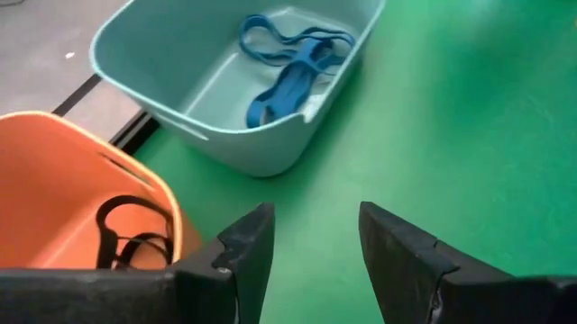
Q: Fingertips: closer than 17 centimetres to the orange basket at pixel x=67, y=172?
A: Nope
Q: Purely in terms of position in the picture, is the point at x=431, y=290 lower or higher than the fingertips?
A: Lower
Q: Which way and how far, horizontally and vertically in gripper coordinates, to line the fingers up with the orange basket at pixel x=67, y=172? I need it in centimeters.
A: 20.5 centimetres left, 3.7 centimetres down
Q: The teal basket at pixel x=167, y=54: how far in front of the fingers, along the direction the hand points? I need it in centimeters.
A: About 21.8 centimetres
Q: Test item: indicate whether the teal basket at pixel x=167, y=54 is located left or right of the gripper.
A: Left
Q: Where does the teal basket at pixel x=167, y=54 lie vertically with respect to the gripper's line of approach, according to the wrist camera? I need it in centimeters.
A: 6.0 centimetres up
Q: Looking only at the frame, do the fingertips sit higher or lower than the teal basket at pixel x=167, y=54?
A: Lower
